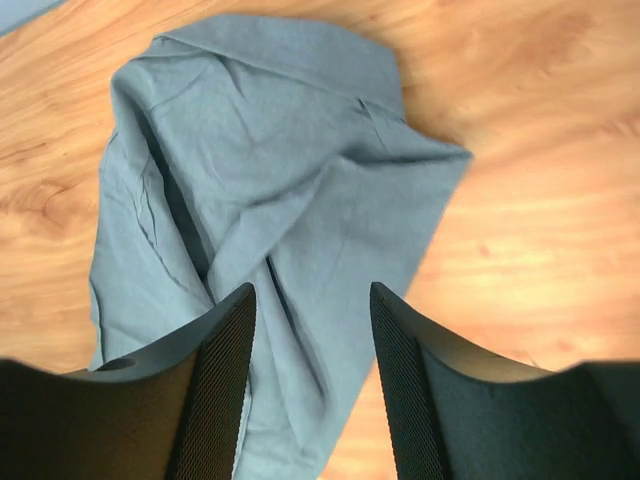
Along the camera's viewing axis, the spot at (307,259) is 28.1 cm out.
Comparing the spot at (150,277) with the spot at (620,286), the object at greater depth is the spot at (150,277).
Of the two, the spot at (298,439) and the spot at (555,263), the farther is the spot at (298,439).
